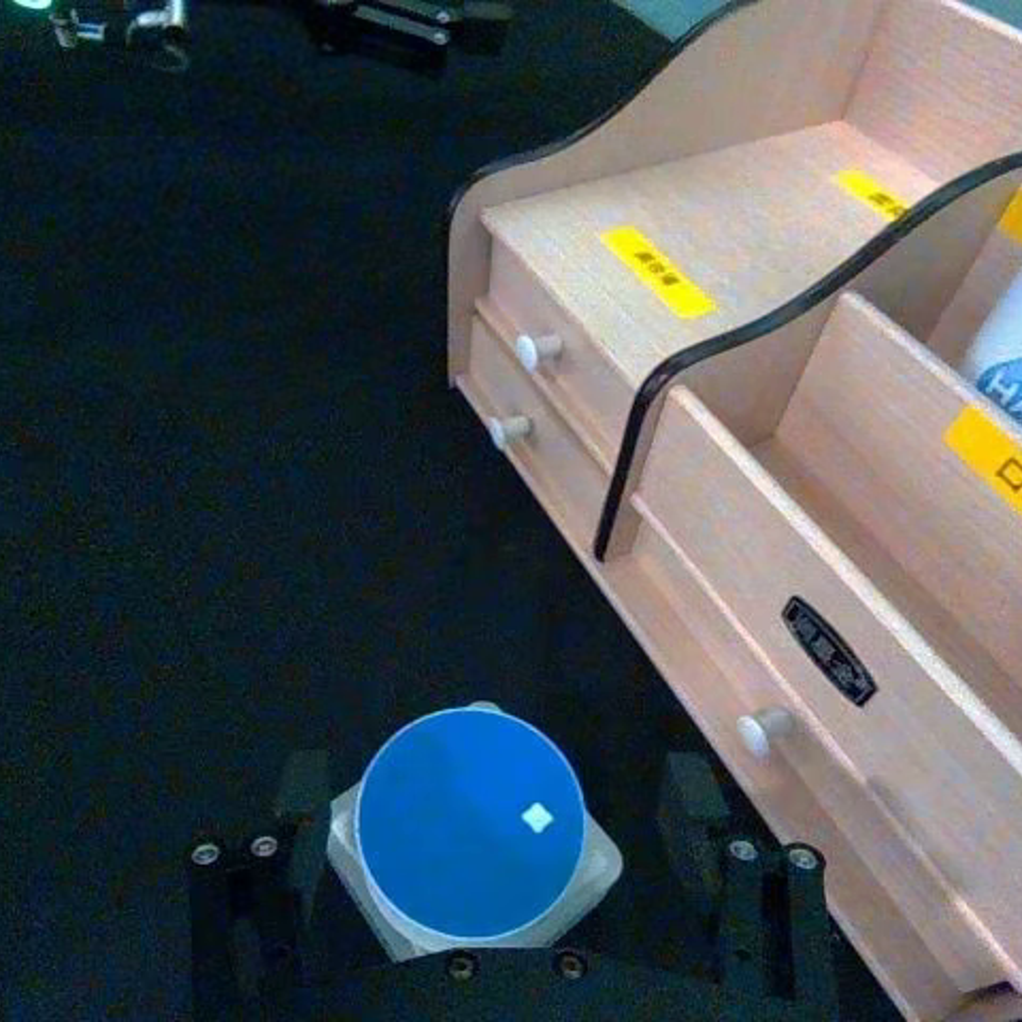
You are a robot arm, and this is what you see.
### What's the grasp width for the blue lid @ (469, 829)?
5.2 centimetres

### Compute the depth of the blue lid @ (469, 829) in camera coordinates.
19.2 centimetres

